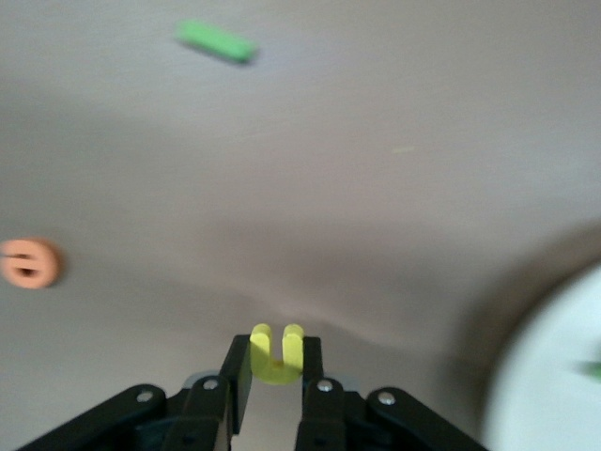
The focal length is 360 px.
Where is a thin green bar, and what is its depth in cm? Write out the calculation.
Pixel: (203, 37)
Opposite edges: (177, 27), (254, 55)
Apparent span = √((254 − 177)² + (55 − 27)²) = 82 px
Real span ≈ 3.7 cm
Distance = focal length × real span ÷ apparent span = 360 × 3.7 ÷ 82 = 16.2 cm
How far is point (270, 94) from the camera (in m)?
0.171
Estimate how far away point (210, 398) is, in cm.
11.1
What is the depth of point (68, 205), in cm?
18.2
